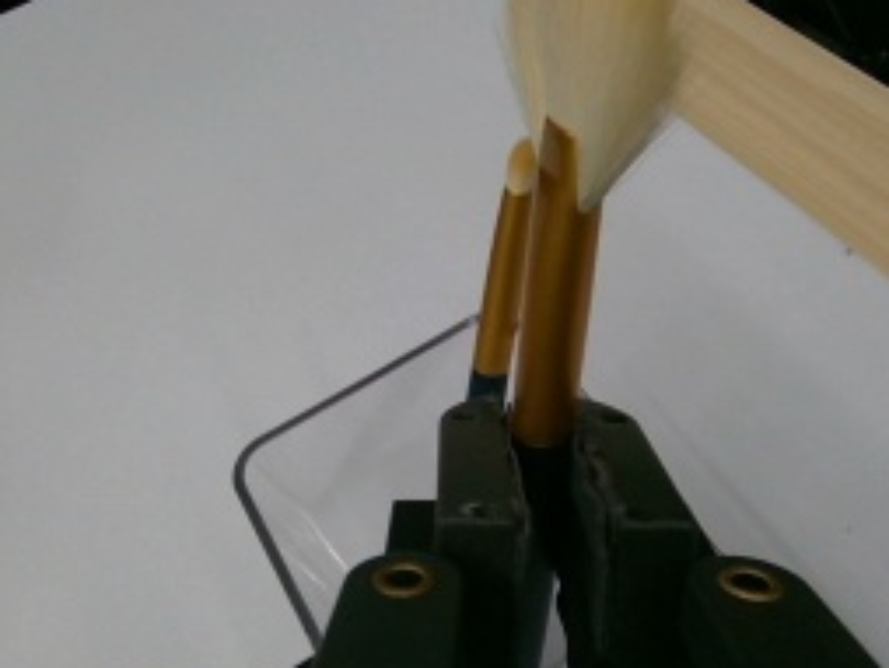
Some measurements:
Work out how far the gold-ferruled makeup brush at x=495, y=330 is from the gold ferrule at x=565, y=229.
1.6 inches
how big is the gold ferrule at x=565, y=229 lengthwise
1.4 inches
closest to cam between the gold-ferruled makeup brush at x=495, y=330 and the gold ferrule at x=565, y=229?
the gold ferrule
